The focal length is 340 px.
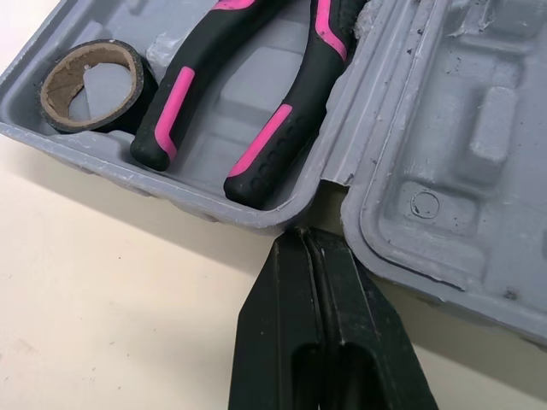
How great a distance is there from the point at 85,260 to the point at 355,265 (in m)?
0.095

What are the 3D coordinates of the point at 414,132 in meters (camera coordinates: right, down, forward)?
(0.040, -0.021, 0.096)

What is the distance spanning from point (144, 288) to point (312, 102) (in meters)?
0.079

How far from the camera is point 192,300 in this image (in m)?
0.104

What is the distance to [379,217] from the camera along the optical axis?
0.079 m

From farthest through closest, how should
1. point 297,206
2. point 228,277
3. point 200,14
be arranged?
point 200,14 > point 228,277 > point 297,206

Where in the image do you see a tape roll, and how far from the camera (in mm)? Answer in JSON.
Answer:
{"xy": [89, 85], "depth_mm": 120}

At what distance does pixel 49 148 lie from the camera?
0.102 meters

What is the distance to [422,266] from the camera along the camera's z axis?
0.072 m

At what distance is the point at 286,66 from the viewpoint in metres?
0.116

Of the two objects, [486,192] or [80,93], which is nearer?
[486,192]

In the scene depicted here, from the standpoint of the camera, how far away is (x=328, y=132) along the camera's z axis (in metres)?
0.087

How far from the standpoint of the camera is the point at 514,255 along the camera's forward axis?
0.080 metres

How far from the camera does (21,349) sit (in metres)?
0.109

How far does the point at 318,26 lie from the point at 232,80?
0.033 m

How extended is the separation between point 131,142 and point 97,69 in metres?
0.041

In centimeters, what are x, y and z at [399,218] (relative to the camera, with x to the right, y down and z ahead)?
(3.2, 0.3, 8.6)

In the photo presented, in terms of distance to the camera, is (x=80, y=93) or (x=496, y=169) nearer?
(x=496, y=169)
